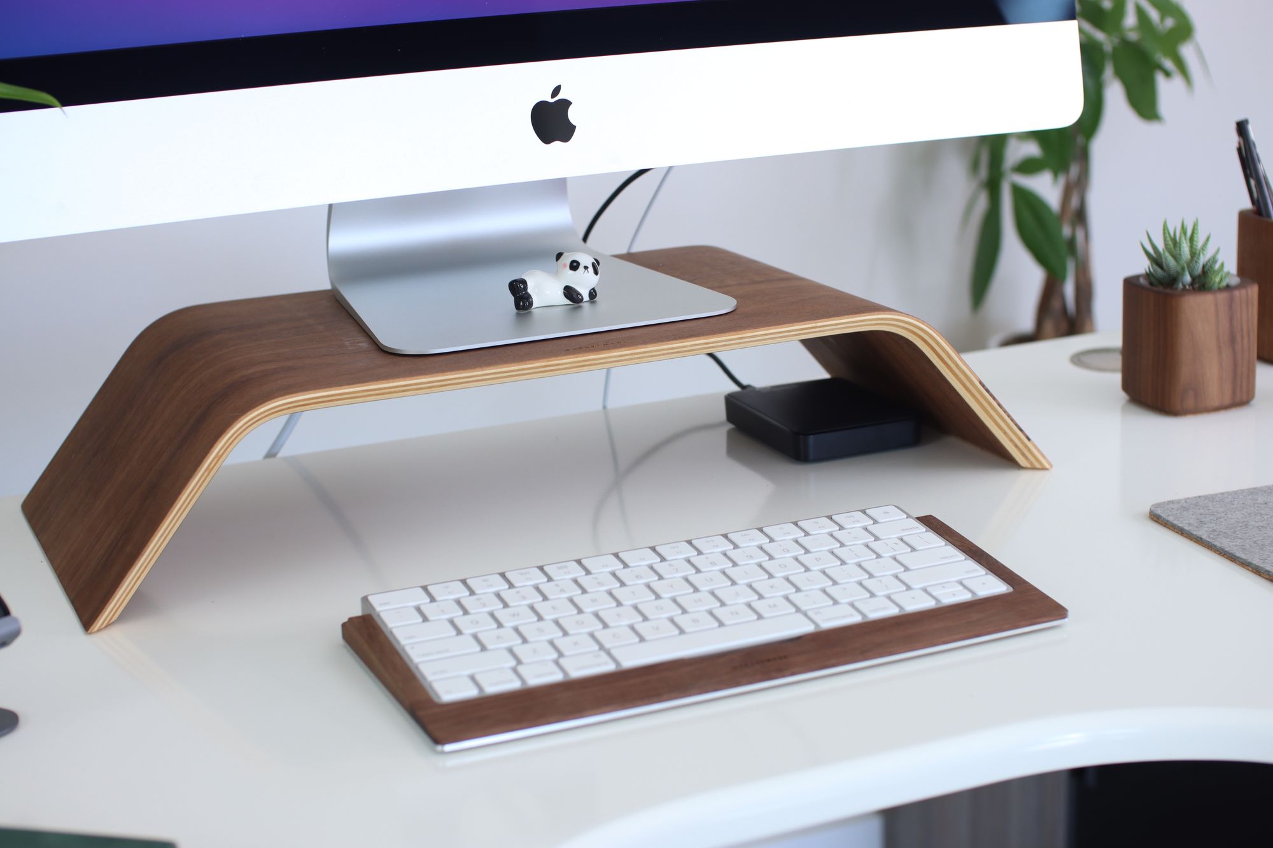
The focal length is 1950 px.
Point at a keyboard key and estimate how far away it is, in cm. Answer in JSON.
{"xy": [713, 639], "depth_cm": 85.6}
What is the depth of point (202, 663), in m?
0.894
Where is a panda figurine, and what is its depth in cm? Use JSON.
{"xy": [557, 284], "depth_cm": 102.1}
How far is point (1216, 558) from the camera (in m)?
0.942
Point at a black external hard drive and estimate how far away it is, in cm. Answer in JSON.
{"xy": [821, 420], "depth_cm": 110.8}
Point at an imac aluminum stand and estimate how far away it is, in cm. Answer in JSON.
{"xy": [476, 264], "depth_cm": 108.4}
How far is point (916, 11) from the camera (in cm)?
108.2
